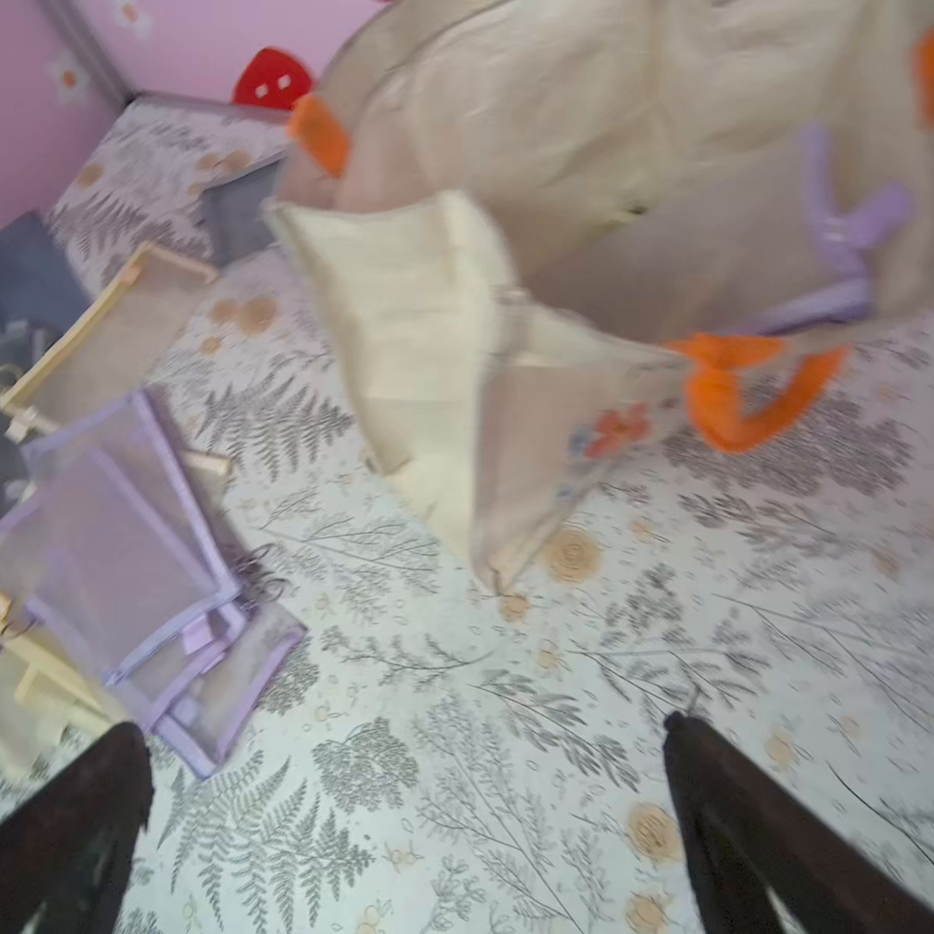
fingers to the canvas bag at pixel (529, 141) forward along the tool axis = 14.7 in.
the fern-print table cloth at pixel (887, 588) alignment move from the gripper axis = Right by 12.1 in, down by 5.1 in.
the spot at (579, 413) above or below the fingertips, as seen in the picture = Above.
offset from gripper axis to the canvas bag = Right by 3.4 in, up by 4.3 in.
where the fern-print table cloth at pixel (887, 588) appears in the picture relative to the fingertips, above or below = Above.
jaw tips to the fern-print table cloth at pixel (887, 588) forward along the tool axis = 8.0 in.
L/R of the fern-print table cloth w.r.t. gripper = Right.
